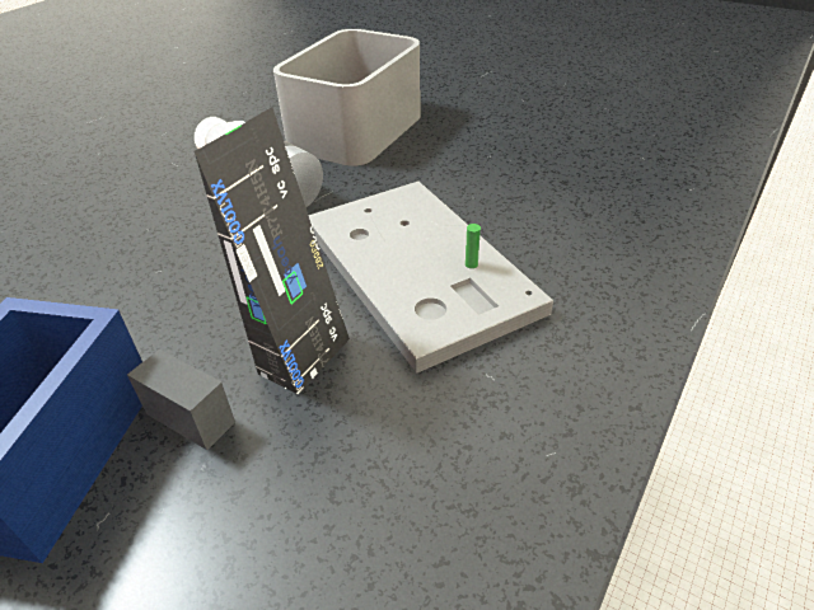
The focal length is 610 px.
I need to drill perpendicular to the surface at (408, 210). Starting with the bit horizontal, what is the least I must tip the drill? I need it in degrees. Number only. 90
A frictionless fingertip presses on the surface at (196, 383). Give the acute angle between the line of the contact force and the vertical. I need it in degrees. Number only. 0
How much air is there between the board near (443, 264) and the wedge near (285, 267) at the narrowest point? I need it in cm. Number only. 2.0
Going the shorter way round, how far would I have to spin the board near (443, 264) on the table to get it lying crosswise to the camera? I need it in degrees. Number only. 61
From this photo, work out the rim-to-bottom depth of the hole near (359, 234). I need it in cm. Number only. 0.4
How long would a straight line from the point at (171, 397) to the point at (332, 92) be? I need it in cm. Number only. 26.8
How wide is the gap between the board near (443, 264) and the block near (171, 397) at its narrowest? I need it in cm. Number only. 9.2
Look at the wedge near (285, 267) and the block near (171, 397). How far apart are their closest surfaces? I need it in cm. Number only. 2.9
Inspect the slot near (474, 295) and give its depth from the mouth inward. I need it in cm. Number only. 0.4
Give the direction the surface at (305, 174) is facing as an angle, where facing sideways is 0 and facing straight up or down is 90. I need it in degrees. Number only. 0
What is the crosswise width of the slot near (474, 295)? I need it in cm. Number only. 1.4
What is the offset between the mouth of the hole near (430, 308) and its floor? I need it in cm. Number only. 0.4
